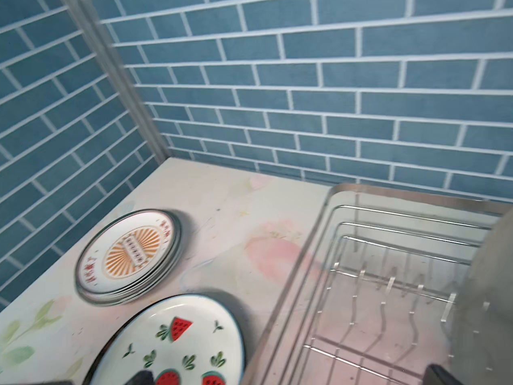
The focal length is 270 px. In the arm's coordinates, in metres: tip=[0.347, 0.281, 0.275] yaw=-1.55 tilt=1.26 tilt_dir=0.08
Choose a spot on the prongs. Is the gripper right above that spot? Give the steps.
Prongs: pixel (390, 283)
Spot straight below the gripper: below the image
Error right in the image ≈ 0.111 m
Error up in the image ≈ 0.194 m
Image right, in the arm's axes = (cos(yaw), sin(yaw)) = (cos(-1.55), sin(-1.55)) = (0.021, -1.000)
Image up, in the arm's axes = (-sin(yaw), cos(yaw)) = (1.000, 0.021)
Move = error right · image right + error up · image up = 0.111 · (0.021, -1.000) + 0.194 · (1.000, 0.021) = (0.196, -0.107) m
Goal = tip + move = (0.347, 0.281) + (0.196, -0.107) = (0.543, 0.174) m
Length of the move = √(0.196² + (-0.107)²) = 0.223 m
Lined up (within 0.02 m)? 0.223 ≥ 0.02, so no
